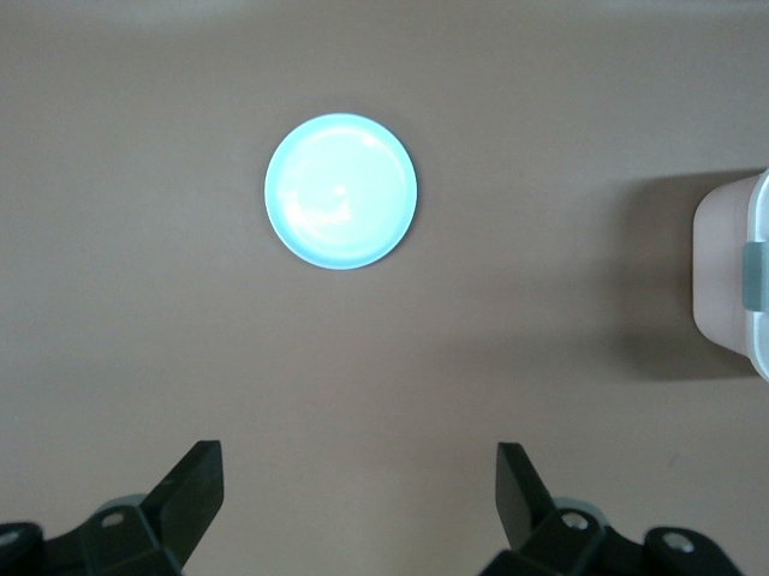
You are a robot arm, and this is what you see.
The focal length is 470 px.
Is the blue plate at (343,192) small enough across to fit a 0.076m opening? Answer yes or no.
no
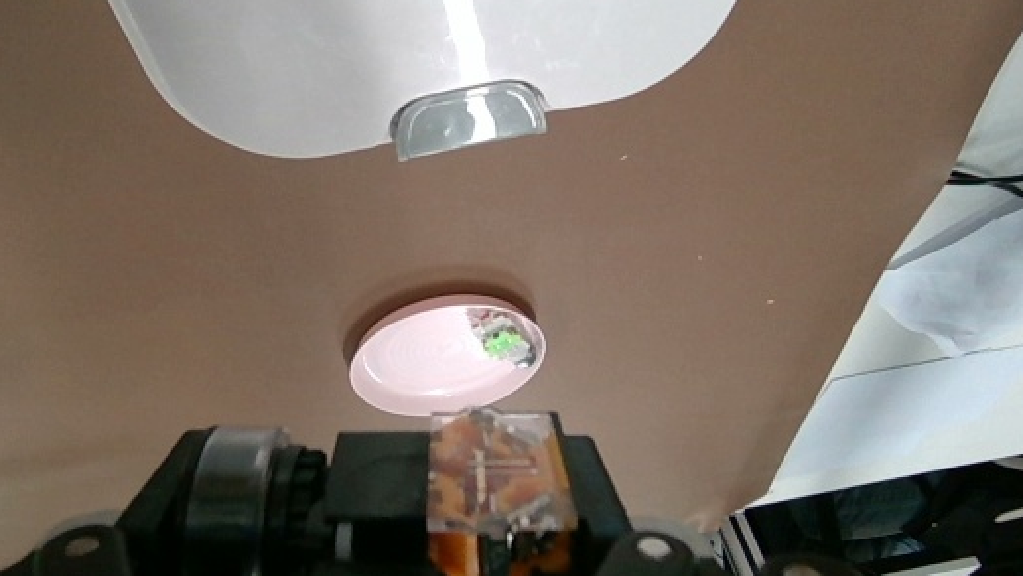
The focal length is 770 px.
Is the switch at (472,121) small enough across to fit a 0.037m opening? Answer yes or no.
yes
